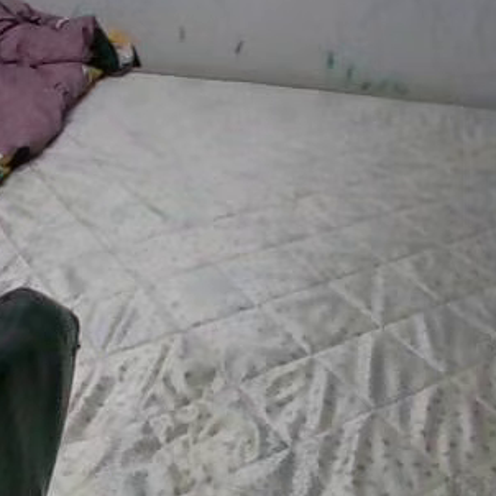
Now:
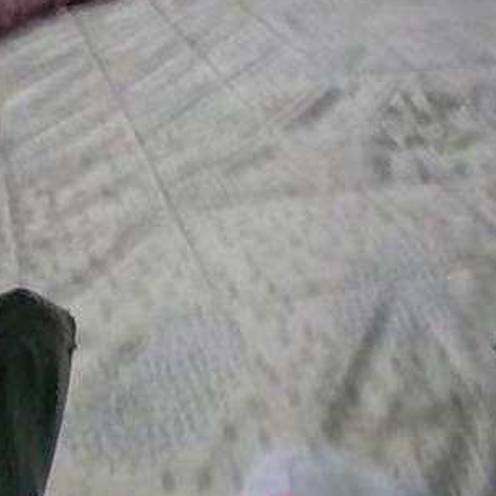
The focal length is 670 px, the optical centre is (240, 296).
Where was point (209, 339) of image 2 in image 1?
out of view
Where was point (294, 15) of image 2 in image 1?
[77, 267]
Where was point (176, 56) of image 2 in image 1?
out of view
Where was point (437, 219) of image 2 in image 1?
out of view
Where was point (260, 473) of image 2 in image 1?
out of view
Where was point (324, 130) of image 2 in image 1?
[95, 440]
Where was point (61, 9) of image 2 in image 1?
out of view
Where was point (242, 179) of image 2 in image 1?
out of view
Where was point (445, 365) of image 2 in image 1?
out of view
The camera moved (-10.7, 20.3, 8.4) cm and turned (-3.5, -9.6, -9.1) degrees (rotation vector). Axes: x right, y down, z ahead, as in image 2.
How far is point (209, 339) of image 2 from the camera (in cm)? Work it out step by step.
In image 1: out of view, so can't triangulate
Depth by eye ≈ 33.2 cm
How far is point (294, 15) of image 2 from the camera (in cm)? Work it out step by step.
In image 1: (77, 267)
Lens distortion: small
With the camera's turn undone = (77, 267) rotated by (3.5, 9.6, 9.1) degrees = (201, 211)
Shift in y = 211 - 15 = 196 px
Pixels from centre = 211 - 296 = -85 px
Depth = (focal length · move down - pixels from centre · move ahead) / shift = (670 · 20.3 - (-85) · 8.4) / 196 = (13601 - (-714)) / 196 = 14315 / 196 = 73.0 cm
